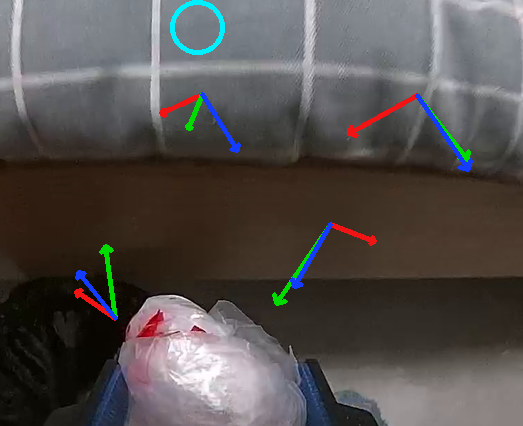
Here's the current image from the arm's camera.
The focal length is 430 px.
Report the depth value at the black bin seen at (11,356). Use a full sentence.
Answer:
Seen from the camera, the black bin seen at (11,356) lies at a depth of 343 mm.
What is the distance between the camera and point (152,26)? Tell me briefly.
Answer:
Point (152,26) appears at a camera distance of 127 mm.
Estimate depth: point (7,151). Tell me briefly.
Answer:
Point (7,151) appears at a camera distance of 146 mm.
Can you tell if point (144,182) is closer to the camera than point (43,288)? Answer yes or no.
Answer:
yes
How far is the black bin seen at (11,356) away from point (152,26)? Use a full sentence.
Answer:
The distance separating the black bin seen at (11,356) and point (152,26) is roughly 356 mm.
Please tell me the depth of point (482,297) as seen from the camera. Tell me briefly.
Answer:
The distance between the lens and point (482,297) is 611 mm.
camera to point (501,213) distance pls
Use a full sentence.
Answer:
The estimated depth of point (501,213) from the camera is 251 mm.
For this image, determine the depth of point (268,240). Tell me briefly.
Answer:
Point (268,240) sits 279 mm from the camera.
